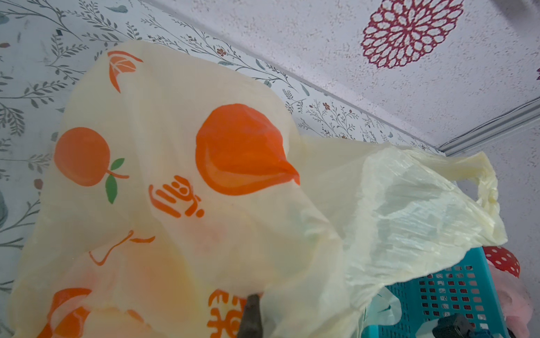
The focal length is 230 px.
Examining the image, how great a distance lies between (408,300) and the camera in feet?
1.31

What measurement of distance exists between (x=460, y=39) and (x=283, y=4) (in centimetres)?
36.9

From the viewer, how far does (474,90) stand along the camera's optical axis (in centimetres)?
58.6

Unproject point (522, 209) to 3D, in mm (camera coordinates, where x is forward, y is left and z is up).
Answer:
(619, -661, -100)

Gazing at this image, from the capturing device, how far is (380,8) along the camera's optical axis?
1.405 feet

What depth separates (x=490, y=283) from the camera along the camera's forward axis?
334mm

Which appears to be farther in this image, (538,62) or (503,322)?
(538,62)

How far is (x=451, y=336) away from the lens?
0.750ft

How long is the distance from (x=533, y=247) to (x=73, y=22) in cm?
101.1

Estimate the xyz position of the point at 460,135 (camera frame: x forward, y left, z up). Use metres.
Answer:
(0.735, -0.592, 0.096)

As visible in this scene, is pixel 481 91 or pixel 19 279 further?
pixel 481 91

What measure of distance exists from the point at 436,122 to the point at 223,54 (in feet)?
2.08

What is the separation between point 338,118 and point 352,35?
15.3 centimetres

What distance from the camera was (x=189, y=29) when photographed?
387 millimetres

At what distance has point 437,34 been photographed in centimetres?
46.8

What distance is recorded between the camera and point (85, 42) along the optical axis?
0.941 ft

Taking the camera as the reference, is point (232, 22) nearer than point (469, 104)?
Yes

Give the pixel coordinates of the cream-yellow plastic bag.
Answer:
(203,182)
